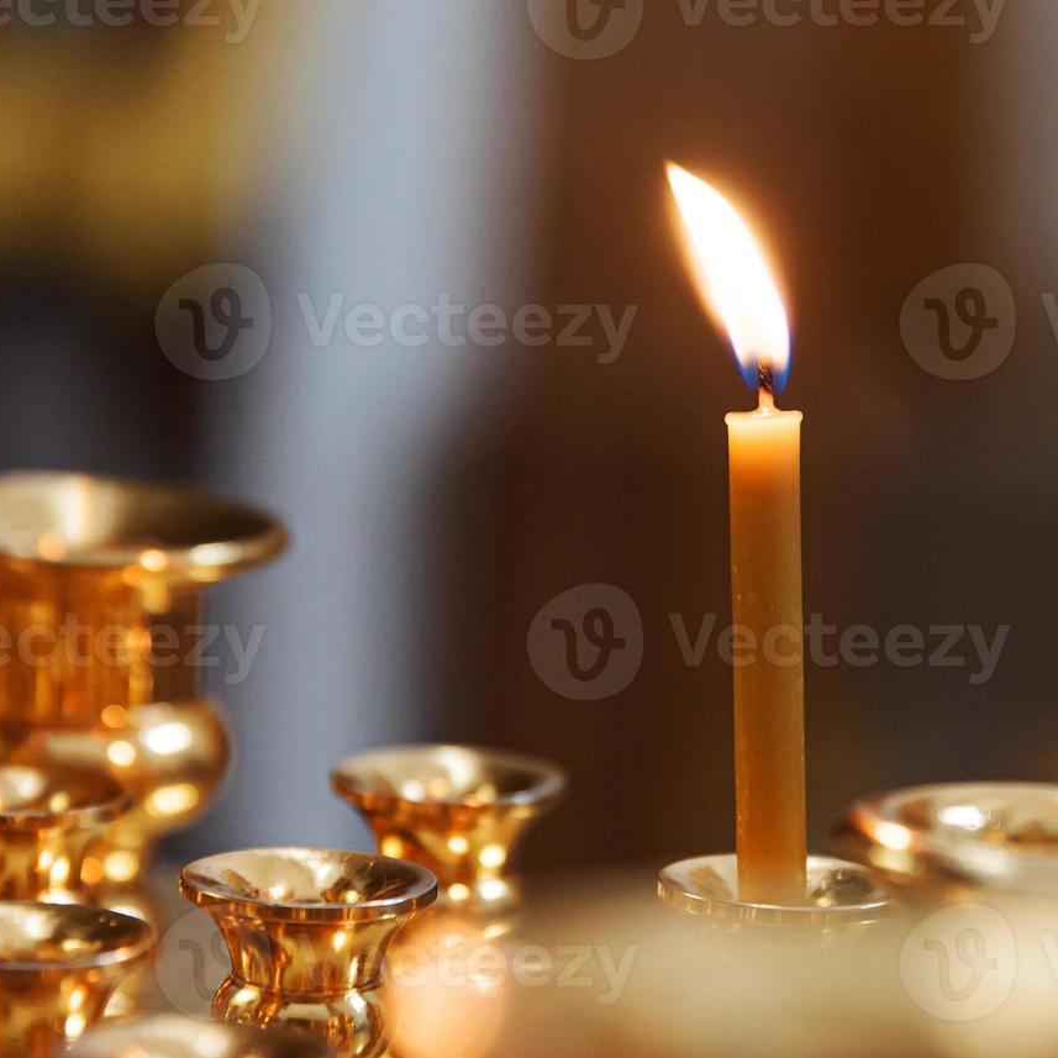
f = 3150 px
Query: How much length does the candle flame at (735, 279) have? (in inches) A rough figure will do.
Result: Roughly 1 inch.
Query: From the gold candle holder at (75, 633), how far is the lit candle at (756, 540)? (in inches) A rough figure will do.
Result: Roughly 5 inches.
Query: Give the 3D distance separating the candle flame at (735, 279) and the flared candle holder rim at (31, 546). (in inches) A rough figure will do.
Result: Roughly 5 inches.
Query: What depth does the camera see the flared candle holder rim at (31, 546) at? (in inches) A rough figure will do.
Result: Roughly 15 inches.
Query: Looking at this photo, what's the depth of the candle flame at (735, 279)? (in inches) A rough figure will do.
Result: Roughly 12 inches.
